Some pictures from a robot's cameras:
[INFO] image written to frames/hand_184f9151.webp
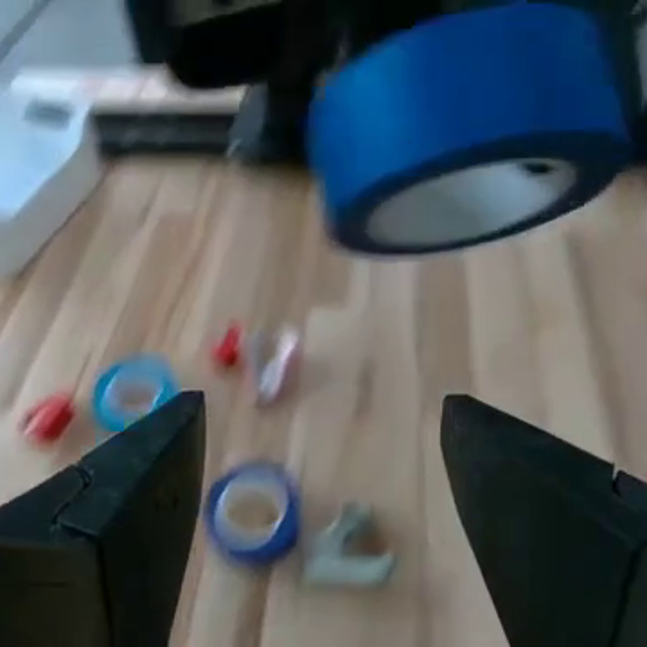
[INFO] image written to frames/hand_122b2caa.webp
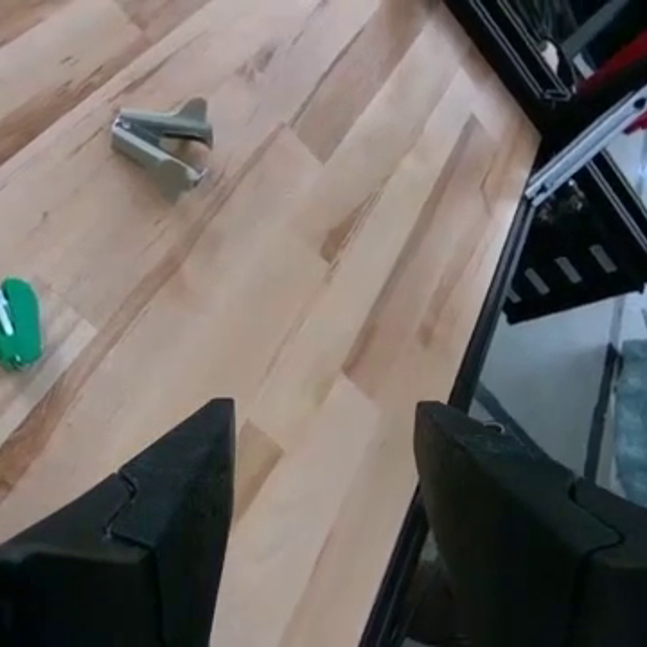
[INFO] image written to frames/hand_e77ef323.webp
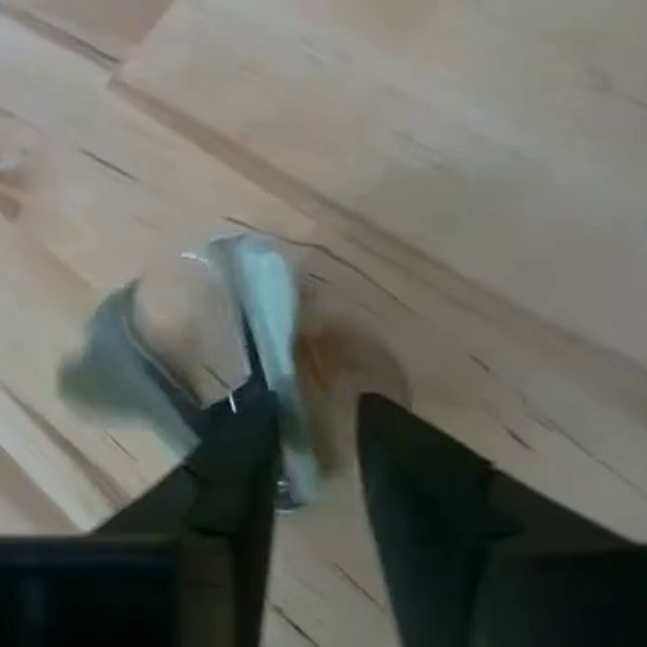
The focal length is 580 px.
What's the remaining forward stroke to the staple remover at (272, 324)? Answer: Approx. 2.6 cm.
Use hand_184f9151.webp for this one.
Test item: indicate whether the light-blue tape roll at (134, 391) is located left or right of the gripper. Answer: Left.
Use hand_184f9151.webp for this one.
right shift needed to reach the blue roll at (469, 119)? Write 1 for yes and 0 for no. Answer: 1
